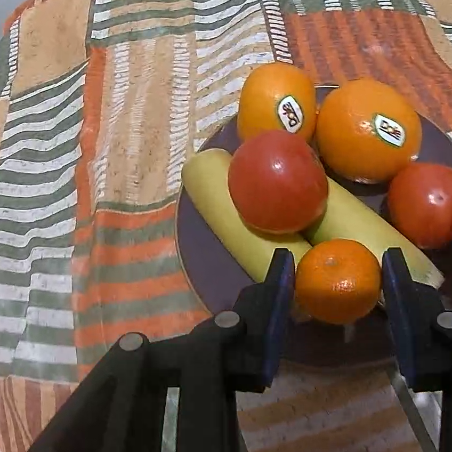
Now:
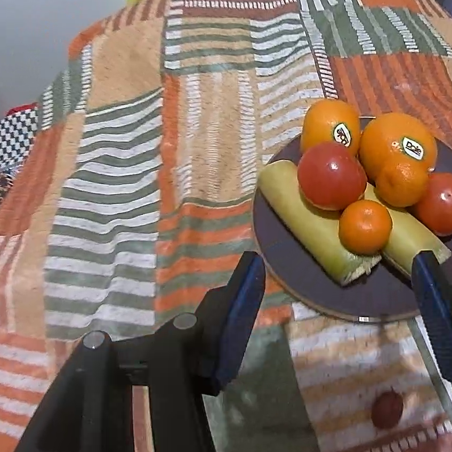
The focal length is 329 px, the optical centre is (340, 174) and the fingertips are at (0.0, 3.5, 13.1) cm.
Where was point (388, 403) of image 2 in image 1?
out of view
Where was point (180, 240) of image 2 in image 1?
[94, 258]
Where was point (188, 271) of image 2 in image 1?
[104, 299]
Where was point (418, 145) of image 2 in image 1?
[396, 125]
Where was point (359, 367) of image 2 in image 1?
[323, 426]
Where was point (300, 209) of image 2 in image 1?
[236, 222]
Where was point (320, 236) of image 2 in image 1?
[261, 260]
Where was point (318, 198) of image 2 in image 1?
[256, 213]
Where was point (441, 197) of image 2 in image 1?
[429, 199]
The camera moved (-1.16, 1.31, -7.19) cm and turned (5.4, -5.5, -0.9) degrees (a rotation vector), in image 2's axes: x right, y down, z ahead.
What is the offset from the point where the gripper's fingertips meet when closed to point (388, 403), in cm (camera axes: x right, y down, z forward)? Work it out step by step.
Match in image 1: out of view, so can't triangulate
Depth ≈ 16.5 cm
Right of the camera ≈ 3.0 cm
Down from the camera ≈ 14.1 cm
From the fingertips = (right, down, depth) - fingertips = (3.0, 14.1, 16.5) - (0.0, 3.5, 13.1) = (3.0, 10.6, 3.4) cm
Is that point where the fingertips would close? no
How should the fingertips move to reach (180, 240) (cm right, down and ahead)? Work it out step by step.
Match in image 1: (94, 258)
Lens distortion: too large to triangulate
Depth ≈ 23.8 cm
Right of the camera ≈ -12.8 cm
Down from the camera ≈ 5.3 cm
From the fingertips = (right, down, depth) - fingertips = (-12.8, 5.3, 23.8) - (0.0, 3.5, 13.1) = (-12.8, 1.8, 10.7) cm
Is that point where the fingertips would close? no
